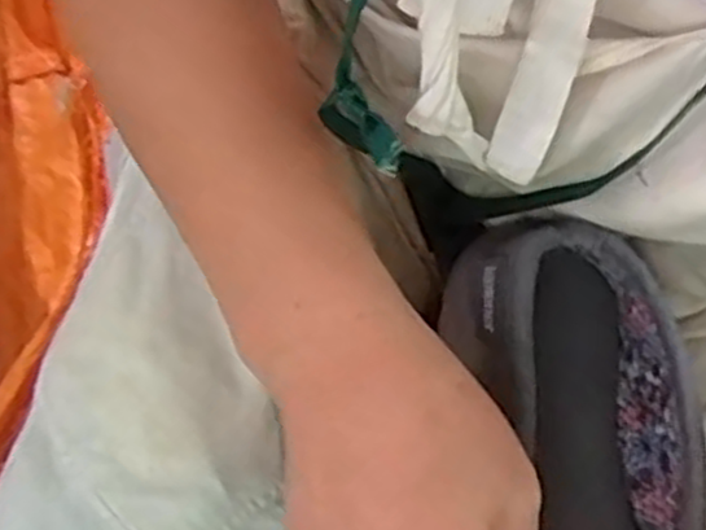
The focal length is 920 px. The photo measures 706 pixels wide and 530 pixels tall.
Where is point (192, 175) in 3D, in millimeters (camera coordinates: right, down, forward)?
(-52, -29, 292)

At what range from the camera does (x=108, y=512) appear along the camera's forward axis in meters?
0.319

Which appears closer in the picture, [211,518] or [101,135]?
[211,518]

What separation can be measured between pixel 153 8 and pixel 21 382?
290 millimetres

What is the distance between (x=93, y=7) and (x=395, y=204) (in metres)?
0.145

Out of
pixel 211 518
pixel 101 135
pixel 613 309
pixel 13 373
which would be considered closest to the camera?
pixel 211 518

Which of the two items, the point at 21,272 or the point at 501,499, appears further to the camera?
the point at 21,272

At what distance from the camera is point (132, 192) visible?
0.388 m

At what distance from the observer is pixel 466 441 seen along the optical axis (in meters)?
0.262

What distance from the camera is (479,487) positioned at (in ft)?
0.848

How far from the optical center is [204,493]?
31.8cm

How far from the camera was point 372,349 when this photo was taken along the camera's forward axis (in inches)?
10.39

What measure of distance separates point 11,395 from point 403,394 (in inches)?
12.85

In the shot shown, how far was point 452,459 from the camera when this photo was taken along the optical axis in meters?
0.260

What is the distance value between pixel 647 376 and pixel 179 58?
0.664 feet

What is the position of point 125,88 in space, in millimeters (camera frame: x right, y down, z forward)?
(-76, -58, 300)

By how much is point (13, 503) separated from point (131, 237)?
0.371 feet

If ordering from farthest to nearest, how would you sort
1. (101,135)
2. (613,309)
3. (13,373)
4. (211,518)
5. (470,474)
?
1. (101,135)
2. (13,373)
3. (613,309)
4. (211,518)
5. (470,474)

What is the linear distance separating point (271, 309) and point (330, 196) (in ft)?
0.126

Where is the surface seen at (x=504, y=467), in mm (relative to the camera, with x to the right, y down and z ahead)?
(42, 57, 263)

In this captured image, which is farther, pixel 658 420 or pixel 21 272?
pixel 21 272

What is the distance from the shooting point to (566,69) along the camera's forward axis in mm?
264

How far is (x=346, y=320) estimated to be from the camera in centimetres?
26.4
